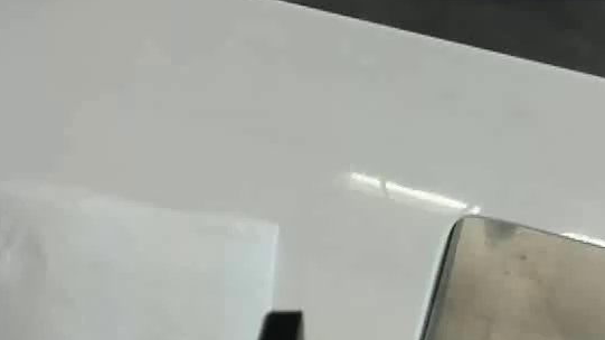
distance camera point x=126, y=116
A: 9.7 inches
B: 19.1 inches
=> B: 19.1 inches
What's the z-distance of point x=375, y=322 from the camera?
A: 5.1 inches
B: 18.1 inches
C: 9.6 inches
=> B: 18.1 inches
Report the depth value at point x=49, y=47.
A: 2.4 inches
B: 9.6 inches
C: 4.8 inches
D: 19.5 inches
=> D: 19.5 inches
I need to know: is point x=319, y=319 over 40 inches from the camera?
A: Yes
B: No
=> B: No
How far away from the viewer does point x=428, y=251 sit?
A: 37.9 inches
B: 17.7 inches
C: 81.4 inches
D: 8.3 inches
=> B: 17.7 inches
What distance separates point x=171, y=115 from the camera?
A: 10.4 inches
B: 18.9 inches
=> B: 18.9 inches
Range to point x=301, y=100?
A: 12.9 inches
B: 18.1 inches
=> B: 18.1 inches
